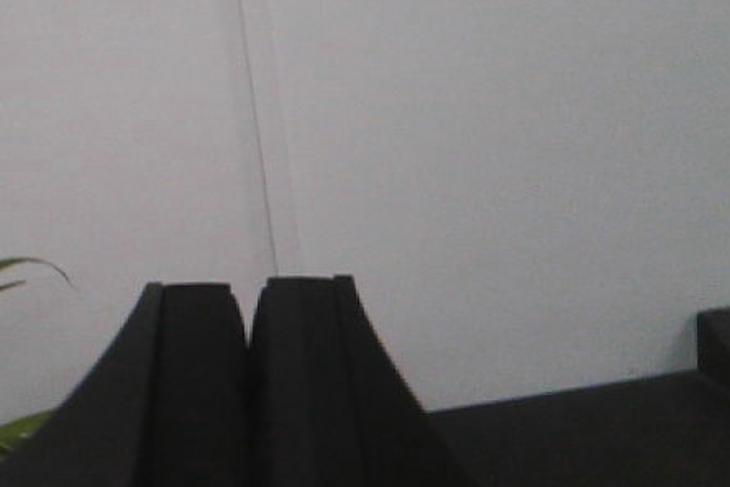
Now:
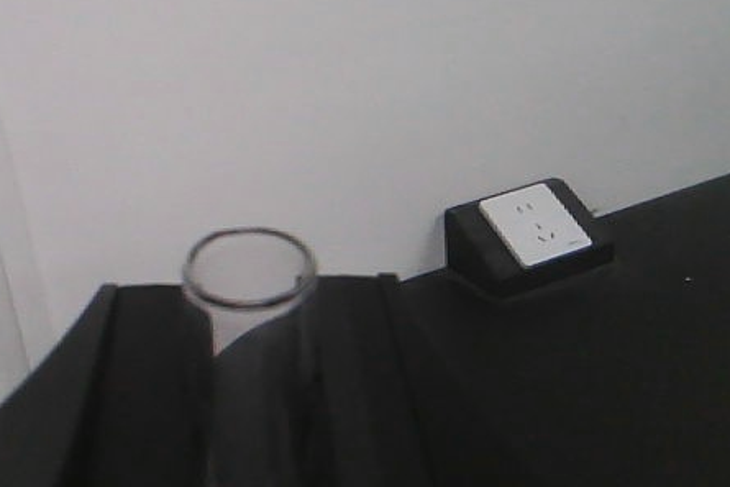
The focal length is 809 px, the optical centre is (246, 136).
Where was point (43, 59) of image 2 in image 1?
[331, 142]
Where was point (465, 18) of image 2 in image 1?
[724, 127]
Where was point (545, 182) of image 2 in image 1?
out of view
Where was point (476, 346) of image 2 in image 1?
[723, 445]
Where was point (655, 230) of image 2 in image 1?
out of view
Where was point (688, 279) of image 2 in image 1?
out of view
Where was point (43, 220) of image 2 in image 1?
hidden
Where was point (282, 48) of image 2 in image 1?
[538, 144]
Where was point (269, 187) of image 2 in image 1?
[518, 269]
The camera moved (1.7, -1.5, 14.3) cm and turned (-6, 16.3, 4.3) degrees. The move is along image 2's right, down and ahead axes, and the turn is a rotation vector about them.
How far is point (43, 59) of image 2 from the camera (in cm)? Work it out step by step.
Match in image 1: (331, 142)
Lens distortion: small
Without the rotation = (331, 142) rotated by (6, -16.3, -4.3) degrees = (96, 58)
Disparity in x = 96 − 43 = 53 px
Pixels from centre = 96 − 246 = -150 px
Depth = (focal length × move right − pixels from centre × move ahead) / disparity = (809 × 1.7 − (-150) × 14.3) / 53 = (1375.3 − (-2145)) / 53 = 3520.3 / 53 = 66.4 cm
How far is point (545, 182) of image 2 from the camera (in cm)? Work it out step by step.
Match in image 1: out of view, so can't triangulate
Estimated depth ≈ 88.5 cm
